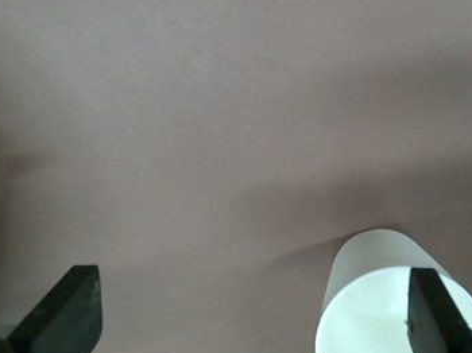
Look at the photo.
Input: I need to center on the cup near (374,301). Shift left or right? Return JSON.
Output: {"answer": "right"}
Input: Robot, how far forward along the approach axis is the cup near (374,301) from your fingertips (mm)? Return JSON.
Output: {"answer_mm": 141}
